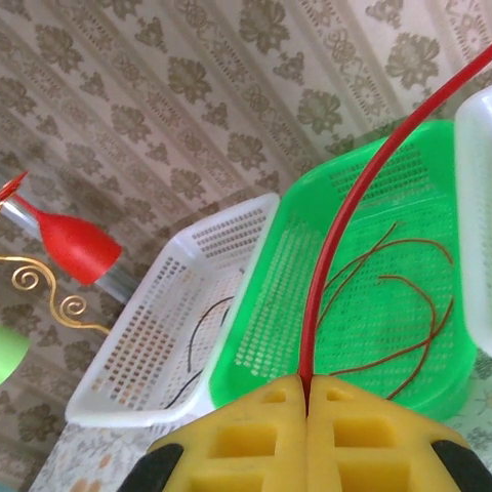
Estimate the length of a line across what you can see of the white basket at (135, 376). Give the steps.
Actual size: about 35.3 cm
Opposite edges: (127, 426), (265, 195)
Size in pixels = sqrt((265 - 127)^2 + (426 - 195)^2) = 269 px
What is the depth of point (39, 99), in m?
0.644
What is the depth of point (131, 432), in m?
0.583
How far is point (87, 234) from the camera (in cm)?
58.1
